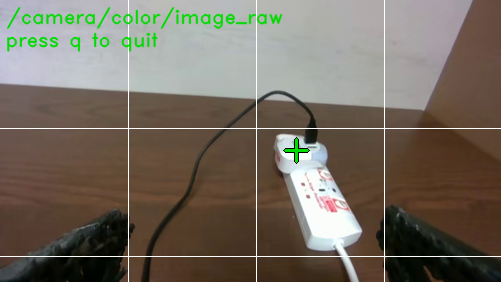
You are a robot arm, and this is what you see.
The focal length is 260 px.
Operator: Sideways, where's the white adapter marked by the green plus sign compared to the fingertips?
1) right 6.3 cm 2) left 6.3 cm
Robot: 1) right 6.3 cm
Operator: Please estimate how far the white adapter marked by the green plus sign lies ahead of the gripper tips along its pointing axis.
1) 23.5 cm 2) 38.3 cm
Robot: 1) 23.5 cm
